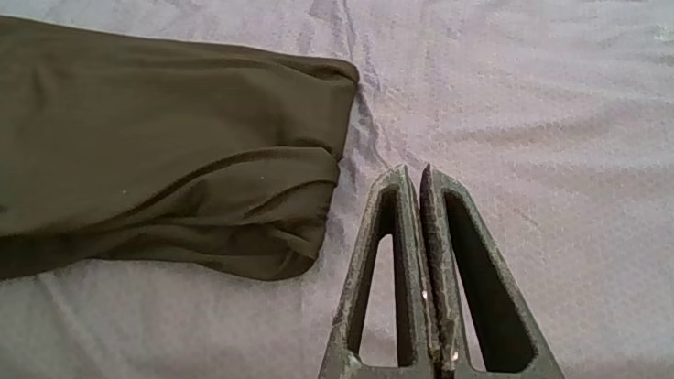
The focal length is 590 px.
farther from viewpoint the surface at <325, 229> vs the surface at <73, 27>: surface at <73, 27>
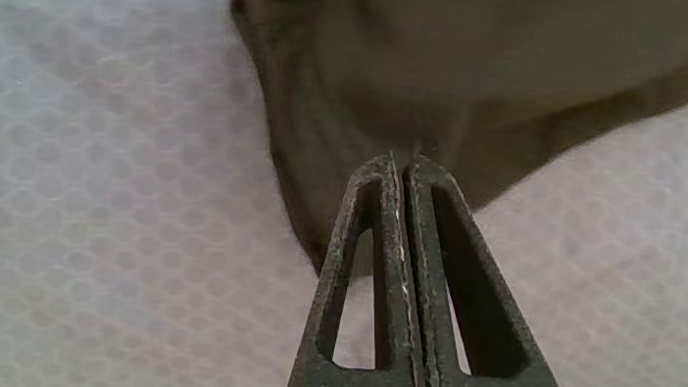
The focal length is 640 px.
farther from viewpoint the surface at <453, 113> vs the surface at <40, 300>: surface at <40, 300>
